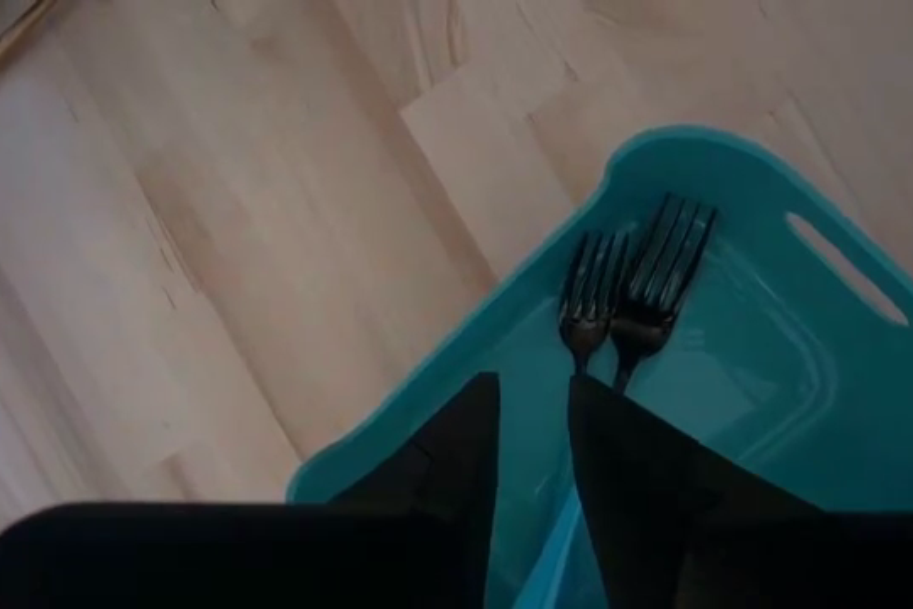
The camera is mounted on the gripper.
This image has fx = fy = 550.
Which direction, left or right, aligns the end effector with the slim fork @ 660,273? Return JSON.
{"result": "right"}
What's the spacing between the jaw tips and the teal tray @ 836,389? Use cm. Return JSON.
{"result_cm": 16.7}
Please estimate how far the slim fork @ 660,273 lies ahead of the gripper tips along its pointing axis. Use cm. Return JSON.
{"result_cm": 11.4}
